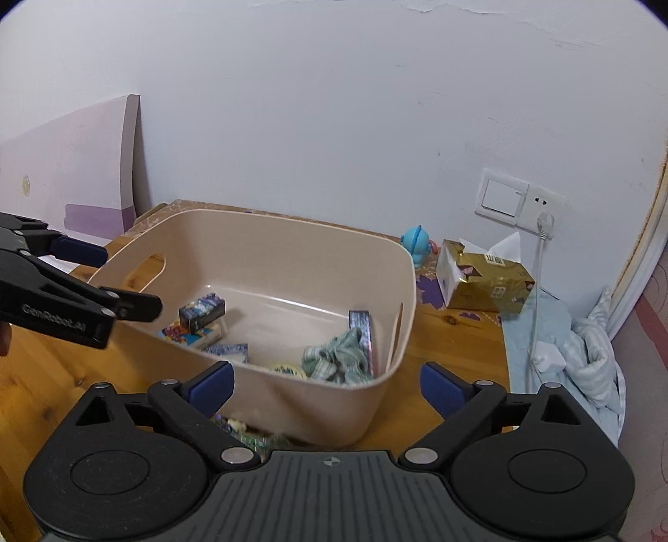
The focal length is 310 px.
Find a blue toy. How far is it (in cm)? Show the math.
Position in the image: (416, 242)
Edges: (406, 231), (425, 255)
Span in the image = √((425 - 406)² + (255 - 231)²) = 31 px
Actual span ≈ 5.0 cm
Depth = focal length × actual span / span in the image = 310 × 5.0 / 31 = 50.0 cm
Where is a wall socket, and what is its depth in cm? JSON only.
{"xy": [539, 200], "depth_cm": 46.0}
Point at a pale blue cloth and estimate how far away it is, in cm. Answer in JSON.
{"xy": [595, 373], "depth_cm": 34.8}
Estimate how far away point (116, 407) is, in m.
0.066
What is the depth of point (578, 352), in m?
0.408
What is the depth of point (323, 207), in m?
0.610
